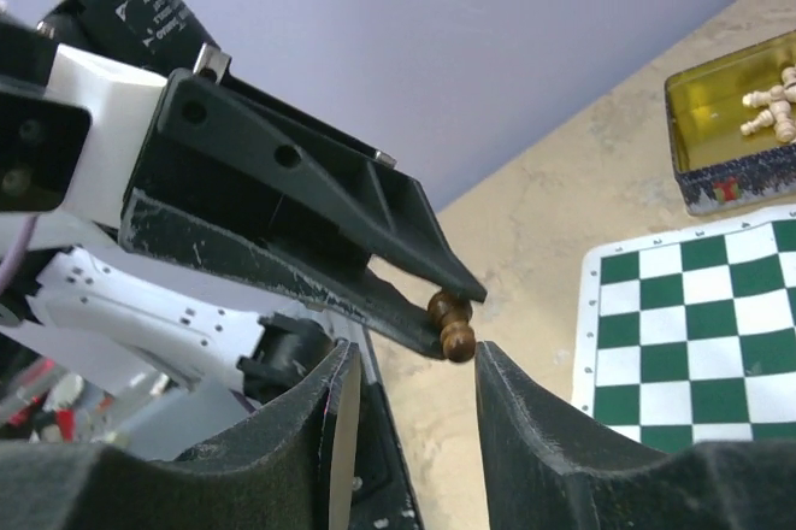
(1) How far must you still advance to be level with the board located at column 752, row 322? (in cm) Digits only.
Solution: 15.5
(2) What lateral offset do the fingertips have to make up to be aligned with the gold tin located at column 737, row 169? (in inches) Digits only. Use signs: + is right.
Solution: 10.8
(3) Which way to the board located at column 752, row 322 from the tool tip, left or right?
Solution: right
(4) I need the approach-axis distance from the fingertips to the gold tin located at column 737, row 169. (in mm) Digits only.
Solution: 285
